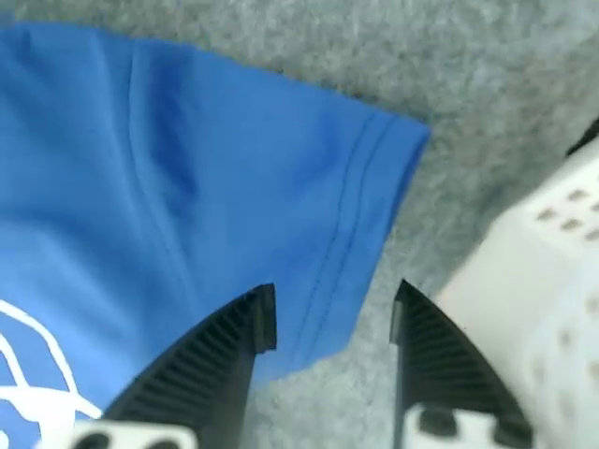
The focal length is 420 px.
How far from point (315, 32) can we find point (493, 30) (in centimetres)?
5.9

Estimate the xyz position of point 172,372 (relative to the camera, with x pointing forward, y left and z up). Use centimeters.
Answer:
(9.3, 2.7, -3.2)

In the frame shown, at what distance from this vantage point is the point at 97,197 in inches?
6.24

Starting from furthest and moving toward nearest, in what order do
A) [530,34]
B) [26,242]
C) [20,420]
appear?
[20,420] → [26,242] → [530,34]

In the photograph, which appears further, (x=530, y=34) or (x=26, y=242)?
(x=26, y=242)

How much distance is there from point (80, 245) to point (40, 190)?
25 mm

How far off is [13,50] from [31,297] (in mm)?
96

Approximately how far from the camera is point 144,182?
0.506 ft

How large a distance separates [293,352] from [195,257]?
0.196 feet

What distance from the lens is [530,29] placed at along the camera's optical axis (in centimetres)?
14.0

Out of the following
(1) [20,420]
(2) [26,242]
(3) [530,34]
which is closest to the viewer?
(3) [530,34]

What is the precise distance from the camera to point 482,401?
0.077 metres

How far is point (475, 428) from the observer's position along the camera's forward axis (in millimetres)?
69

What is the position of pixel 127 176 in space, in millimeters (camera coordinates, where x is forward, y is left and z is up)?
(155, 62, 18)

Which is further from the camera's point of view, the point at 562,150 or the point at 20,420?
the point at 20,420

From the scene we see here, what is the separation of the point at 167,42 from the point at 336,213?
87 millimetres

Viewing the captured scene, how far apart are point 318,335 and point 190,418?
0.102 m

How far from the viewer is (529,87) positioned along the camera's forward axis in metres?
0.145

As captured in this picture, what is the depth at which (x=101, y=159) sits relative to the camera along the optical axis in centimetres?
15.5

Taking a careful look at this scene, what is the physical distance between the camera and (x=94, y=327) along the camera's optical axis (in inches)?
6.58

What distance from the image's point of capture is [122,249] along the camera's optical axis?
0.545 ft

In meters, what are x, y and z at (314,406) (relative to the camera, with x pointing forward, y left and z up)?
(0.192, -0.008, -0.082)

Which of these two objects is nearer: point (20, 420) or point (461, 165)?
point (461, 165)
